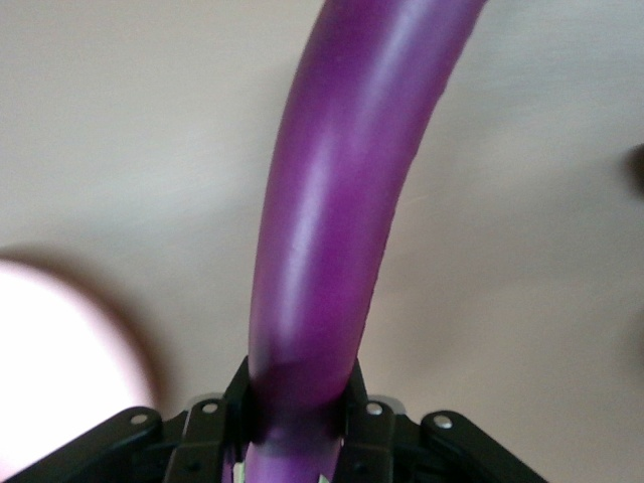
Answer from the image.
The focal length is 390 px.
In camera coordinates, the point at <19, 440> has a depth of 0.292 m.
The point at <556, 336> appears at a camera distance of 0.233 m.
The point at <25, 205> has a depth from the camera of 0.248 m.
Of the point at <597, 45> and the point at <28, 114>, nearest the camera position is the point at <597, 45>.
The distance between the lens and the point at <321, 398> is 0.121 m.
From the lens, the point at <265, 52> is about 0.208 m away.
Between the point at <25, 205> and the point at <321, 398>, the distance is 0.241 m.
